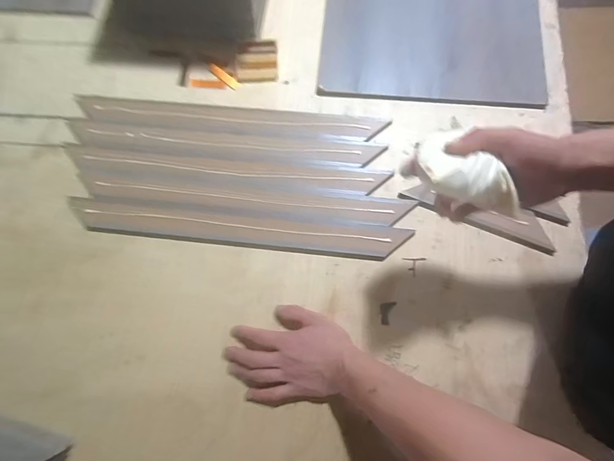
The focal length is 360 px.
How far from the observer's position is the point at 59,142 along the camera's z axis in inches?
22.89

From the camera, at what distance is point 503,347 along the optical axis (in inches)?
18.71

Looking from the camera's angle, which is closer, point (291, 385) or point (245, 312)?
point (291, 385)

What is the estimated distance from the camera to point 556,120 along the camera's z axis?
564mm

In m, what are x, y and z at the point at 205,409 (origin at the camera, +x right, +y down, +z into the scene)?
(-0.131, 0.231, 0.460)

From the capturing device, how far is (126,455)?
17.53 inches

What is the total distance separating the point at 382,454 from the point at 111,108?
25.70 inches

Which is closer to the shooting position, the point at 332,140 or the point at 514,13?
the point at 332,140

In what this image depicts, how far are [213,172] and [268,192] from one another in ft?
0.310

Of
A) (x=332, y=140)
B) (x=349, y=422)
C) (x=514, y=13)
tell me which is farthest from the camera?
(x=514, y=13)

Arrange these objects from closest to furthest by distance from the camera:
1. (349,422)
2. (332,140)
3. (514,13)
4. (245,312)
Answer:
(349,422)
(245,312)
(332,140)
(514,13)

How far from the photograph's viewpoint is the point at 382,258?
0.509m

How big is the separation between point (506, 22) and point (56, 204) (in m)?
0.820

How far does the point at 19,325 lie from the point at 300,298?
1.275 ft

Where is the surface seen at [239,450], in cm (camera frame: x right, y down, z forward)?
(-8.4, 27.3, 44.2)

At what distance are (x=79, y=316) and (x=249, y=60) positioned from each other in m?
0.475

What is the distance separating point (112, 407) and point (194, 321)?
14.6 cm

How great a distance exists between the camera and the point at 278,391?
0.456 metres

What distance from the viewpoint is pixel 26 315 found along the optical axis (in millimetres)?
492

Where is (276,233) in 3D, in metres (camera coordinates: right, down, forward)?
(-0.045, 0.005, 0.521)

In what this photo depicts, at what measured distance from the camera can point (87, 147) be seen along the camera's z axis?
57.1cm

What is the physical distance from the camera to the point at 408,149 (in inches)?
22.02
